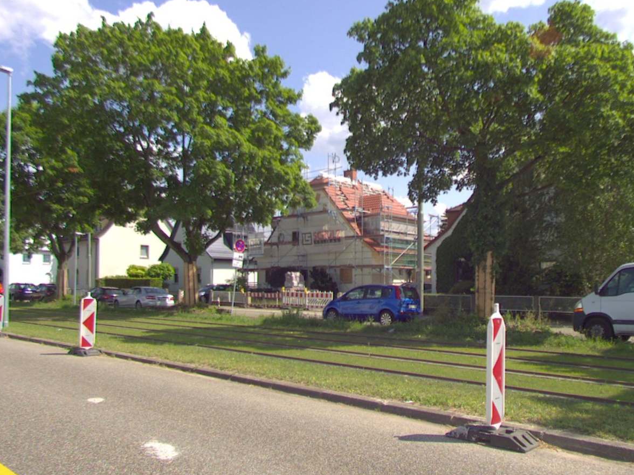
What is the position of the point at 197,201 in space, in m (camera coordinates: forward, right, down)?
(24.63, -5.31, -1.53)

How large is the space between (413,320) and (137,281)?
36.4m

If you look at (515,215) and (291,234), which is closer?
(515,215)

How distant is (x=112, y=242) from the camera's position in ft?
208

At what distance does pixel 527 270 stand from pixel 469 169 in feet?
24.2

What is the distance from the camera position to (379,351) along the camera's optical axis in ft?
40.3

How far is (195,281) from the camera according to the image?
28.0 meters

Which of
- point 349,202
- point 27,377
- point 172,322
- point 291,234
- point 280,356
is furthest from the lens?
point 291,234

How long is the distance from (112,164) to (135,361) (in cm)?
1740

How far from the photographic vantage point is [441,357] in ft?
35.8

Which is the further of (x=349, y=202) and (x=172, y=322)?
(x=349, y=202)

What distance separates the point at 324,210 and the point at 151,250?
1312 inches

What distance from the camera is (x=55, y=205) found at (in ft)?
128

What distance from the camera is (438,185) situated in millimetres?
18179

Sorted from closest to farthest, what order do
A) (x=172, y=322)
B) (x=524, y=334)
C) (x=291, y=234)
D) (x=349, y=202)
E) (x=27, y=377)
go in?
(x=27, y=377), (x=524, y=334), (x=172, y=322), (x=349, y=202), (x=291, y=234)

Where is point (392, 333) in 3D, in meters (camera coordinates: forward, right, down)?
(16.07, 2.30, 2.82)

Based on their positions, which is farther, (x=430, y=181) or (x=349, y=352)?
(x=430, y=181)

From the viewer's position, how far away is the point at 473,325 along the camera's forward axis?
51.9 feet

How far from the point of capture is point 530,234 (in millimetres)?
23831

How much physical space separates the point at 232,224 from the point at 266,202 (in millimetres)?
3219

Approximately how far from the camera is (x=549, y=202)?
2382 cm

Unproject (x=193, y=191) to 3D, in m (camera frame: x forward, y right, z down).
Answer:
(25.07, -5.53, -2.01)

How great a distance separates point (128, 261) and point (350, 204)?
1339 inches
